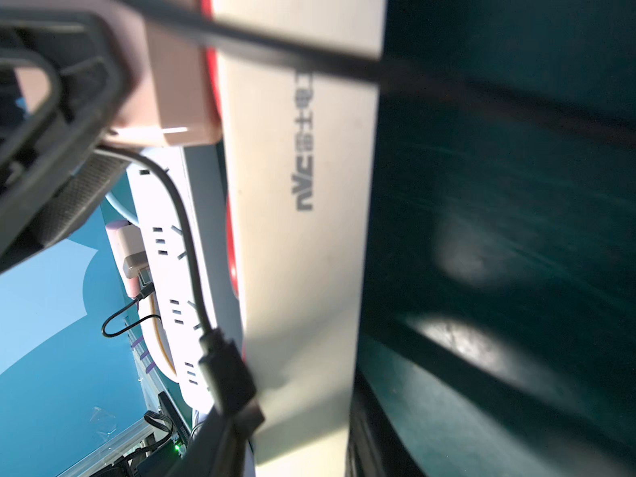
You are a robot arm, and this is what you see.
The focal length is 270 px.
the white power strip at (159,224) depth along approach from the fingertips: 0.066m
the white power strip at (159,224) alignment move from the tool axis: left: 0.074m / up: 0.026m
